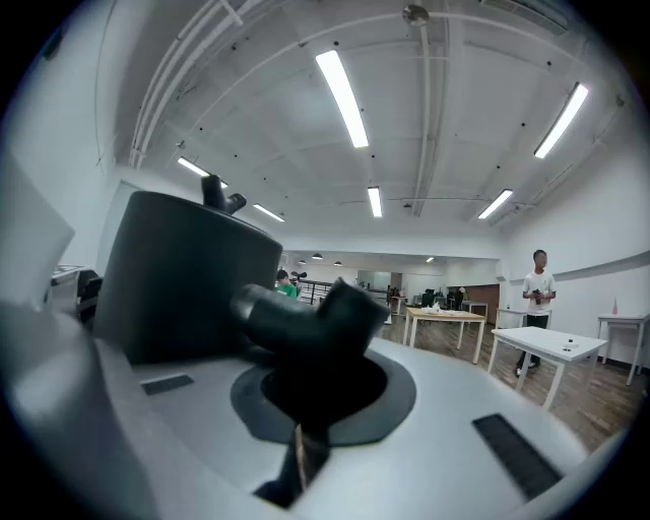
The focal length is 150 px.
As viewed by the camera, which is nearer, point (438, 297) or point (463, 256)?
point (463, 256)

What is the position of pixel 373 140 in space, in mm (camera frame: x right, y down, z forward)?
(917, -2244, 2511)

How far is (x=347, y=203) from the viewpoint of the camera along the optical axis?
5127 millimetres

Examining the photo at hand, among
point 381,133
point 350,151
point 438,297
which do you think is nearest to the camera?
point 381,133

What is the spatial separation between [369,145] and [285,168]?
7.374 feet

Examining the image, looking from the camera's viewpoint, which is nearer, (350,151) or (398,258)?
(350,151)

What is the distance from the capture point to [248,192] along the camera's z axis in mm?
4983

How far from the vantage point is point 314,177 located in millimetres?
4043

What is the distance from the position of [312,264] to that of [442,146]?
643.6 centimetres

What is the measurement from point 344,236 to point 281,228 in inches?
117.88

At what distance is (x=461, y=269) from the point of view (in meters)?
5.459

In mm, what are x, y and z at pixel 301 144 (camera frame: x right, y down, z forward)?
(-550, -2456, 2938)

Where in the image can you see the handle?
(296, 315)

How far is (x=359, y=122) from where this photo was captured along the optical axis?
1.467m

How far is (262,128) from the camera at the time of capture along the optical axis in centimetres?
251.2

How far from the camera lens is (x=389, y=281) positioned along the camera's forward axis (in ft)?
21.034

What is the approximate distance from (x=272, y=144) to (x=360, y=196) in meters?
2.945

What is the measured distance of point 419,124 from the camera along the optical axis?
1.857 meters
